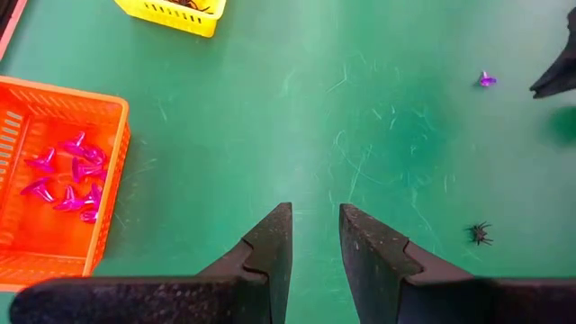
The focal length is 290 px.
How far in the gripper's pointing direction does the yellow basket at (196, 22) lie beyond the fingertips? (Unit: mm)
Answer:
Approximately 226 millimetres.
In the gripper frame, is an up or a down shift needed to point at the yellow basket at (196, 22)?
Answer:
Up.
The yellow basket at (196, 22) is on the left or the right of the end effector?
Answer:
Left.
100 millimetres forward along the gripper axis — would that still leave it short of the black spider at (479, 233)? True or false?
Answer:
True.
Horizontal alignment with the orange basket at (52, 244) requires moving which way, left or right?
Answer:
Left.
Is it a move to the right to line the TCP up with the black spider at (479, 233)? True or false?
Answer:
True.
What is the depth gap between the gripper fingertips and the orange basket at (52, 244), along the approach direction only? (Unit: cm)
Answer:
Approximately 11.9 centimetres.
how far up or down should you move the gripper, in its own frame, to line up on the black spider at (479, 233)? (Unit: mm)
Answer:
Down: 147 millimetres.
